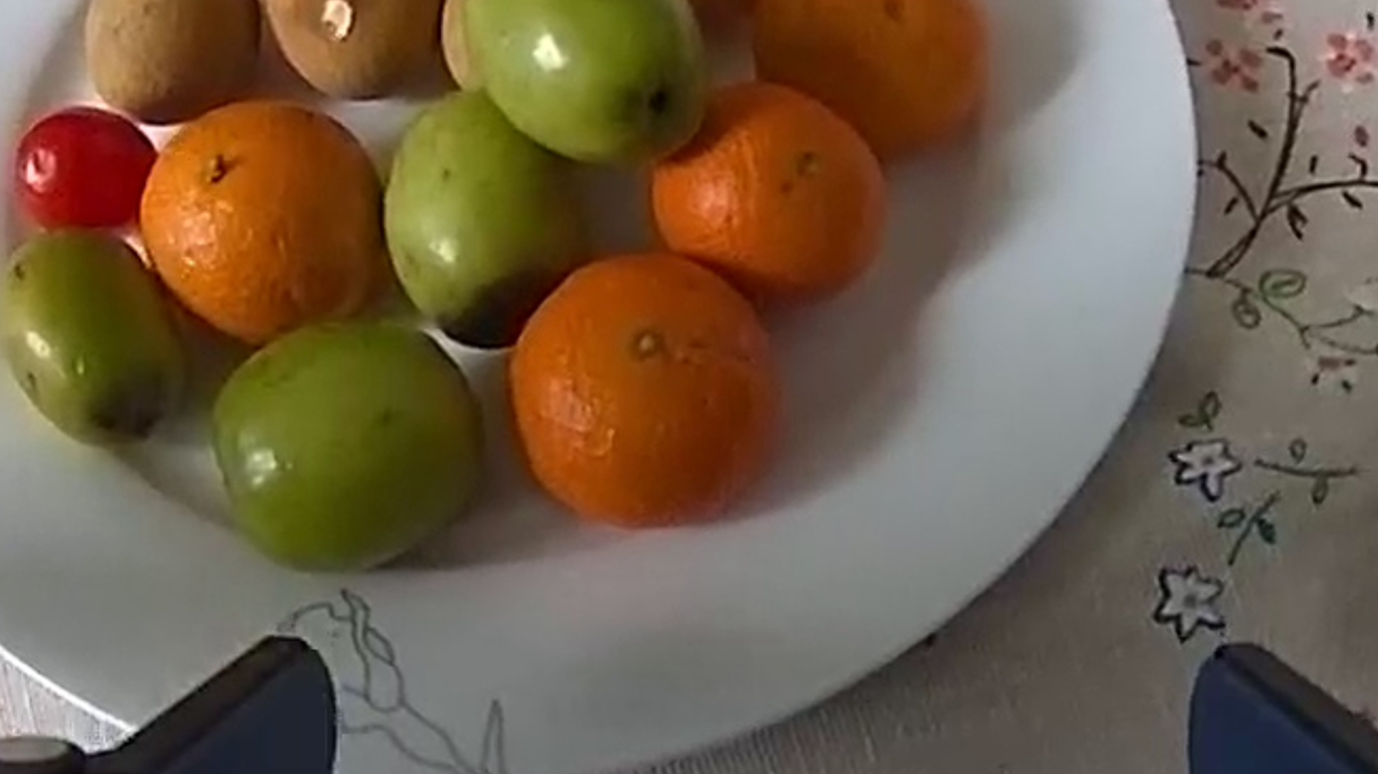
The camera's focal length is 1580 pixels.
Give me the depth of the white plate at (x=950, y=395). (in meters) 0.197 meters from the camera.
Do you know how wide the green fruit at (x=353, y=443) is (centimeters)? I'd put it at 3.2 centimeters.
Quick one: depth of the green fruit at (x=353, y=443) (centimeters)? It's 17.4 centimeters away.
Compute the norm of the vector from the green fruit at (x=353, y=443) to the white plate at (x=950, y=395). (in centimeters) About 7.4 centimeters apart.
